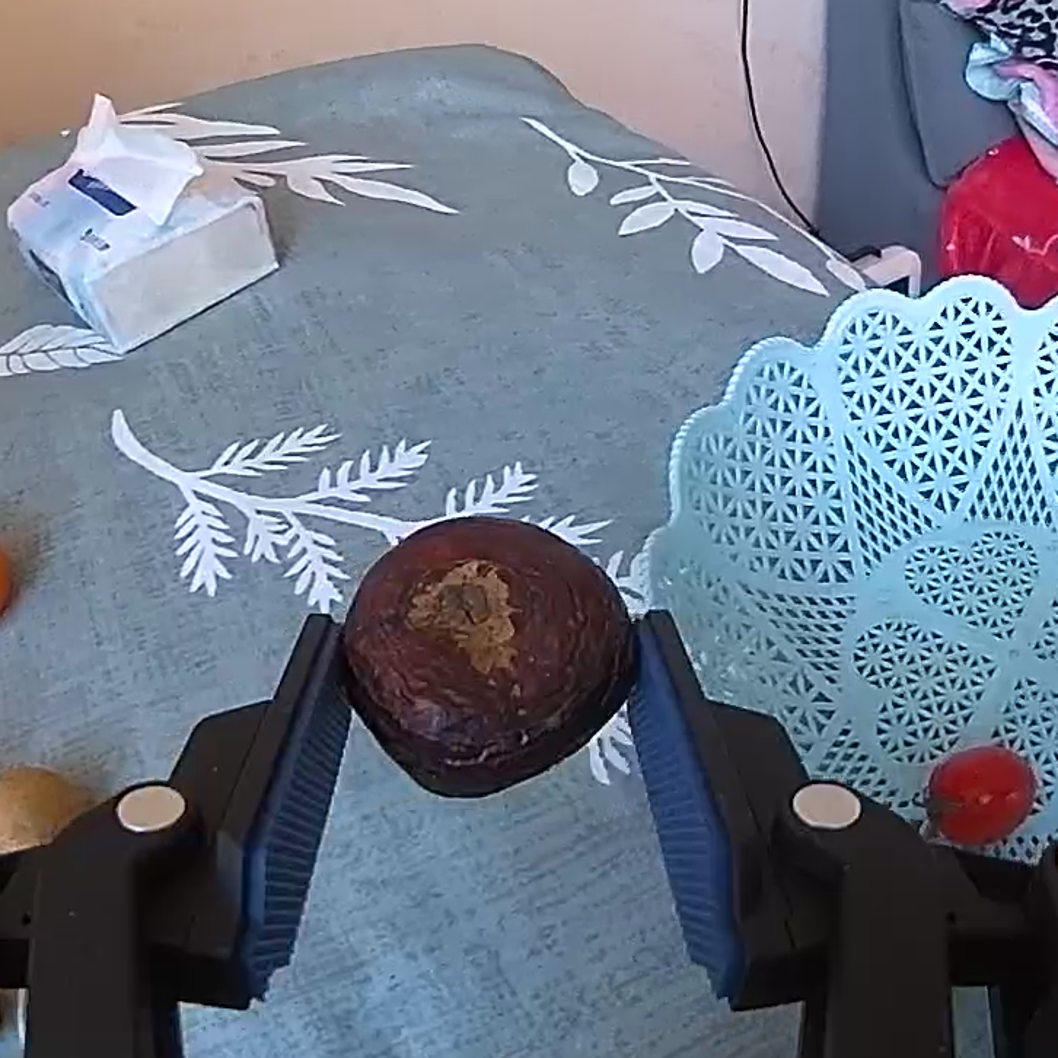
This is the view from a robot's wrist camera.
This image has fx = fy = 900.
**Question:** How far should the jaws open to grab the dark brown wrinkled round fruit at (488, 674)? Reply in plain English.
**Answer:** Best guess: 37 mm.

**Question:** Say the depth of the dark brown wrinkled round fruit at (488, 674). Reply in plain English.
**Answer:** About 105 mm from the camera.

